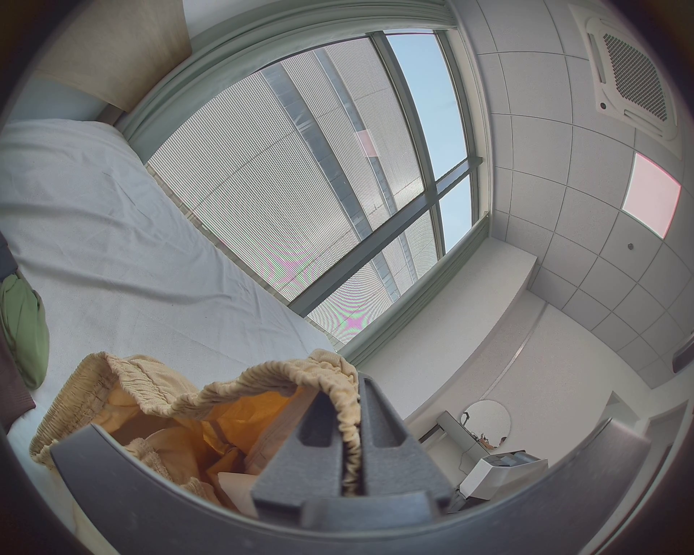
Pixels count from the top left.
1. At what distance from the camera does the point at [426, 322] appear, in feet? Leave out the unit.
6.8
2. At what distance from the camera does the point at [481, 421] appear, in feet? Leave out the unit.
5.3
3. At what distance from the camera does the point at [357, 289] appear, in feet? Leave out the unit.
5.5
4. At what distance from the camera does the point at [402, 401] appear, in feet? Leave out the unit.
5.4
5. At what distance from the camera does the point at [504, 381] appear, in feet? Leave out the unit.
5.8
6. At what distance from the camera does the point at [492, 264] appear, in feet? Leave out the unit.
7.0
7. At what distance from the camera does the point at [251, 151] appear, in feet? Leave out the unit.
2.7
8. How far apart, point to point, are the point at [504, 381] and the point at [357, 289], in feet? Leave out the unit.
7.6
